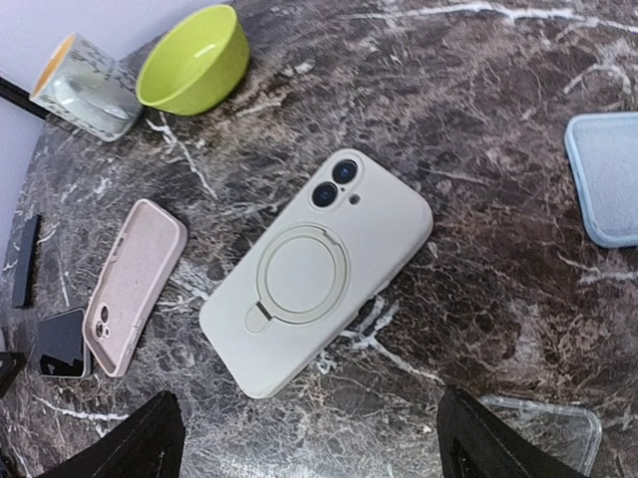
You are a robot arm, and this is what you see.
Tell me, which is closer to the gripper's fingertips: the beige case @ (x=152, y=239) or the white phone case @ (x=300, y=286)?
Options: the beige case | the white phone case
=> the white phone case
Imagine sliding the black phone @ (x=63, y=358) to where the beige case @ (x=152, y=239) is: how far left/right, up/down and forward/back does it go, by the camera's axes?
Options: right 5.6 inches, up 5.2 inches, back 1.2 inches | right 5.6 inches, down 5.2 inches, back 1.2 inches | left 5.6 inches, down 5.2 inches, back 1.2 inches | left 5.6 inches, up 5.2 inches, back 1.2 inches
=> right 5.6 inches, up 5.2 inches, back 1.2 inches
